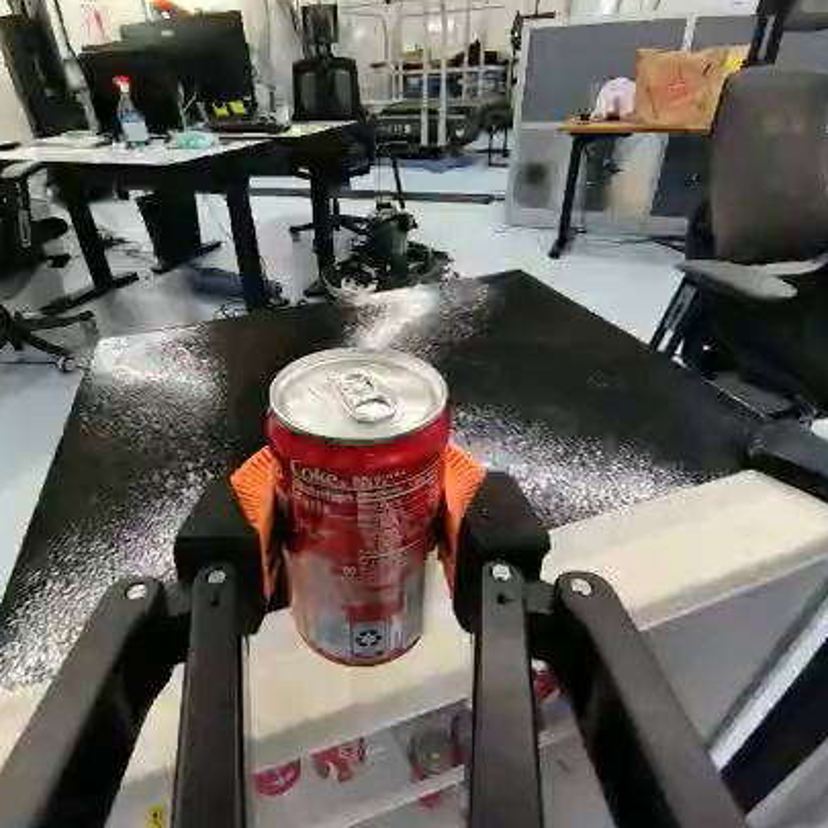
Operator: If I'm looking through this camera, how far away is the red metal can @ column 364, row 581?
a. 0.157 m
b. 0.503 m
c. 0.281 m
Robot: a
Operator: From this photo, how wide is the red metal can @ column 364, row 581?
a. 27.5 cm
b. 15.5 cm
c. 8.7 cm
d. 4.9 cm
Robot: d
